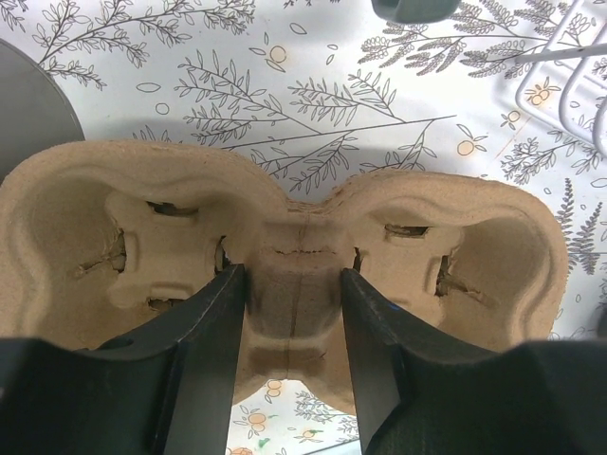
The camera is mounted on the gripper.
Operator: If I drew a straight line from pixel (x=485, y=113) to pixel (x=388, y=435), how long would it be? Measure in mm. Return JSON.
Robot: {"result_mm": 172}
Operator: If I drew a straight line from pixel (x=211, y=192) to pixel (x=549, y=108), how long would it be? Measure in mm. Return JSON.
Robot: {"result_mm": 176}
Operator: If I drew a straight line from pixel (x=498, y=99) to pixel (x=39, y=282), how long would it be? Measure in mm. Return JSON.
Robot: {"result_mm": 220}
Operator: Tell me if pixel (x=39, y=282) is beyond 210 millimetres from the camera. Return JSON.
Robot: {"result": false}
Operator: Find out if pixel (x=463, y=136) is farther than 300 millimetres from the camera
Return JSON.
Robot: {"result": false}
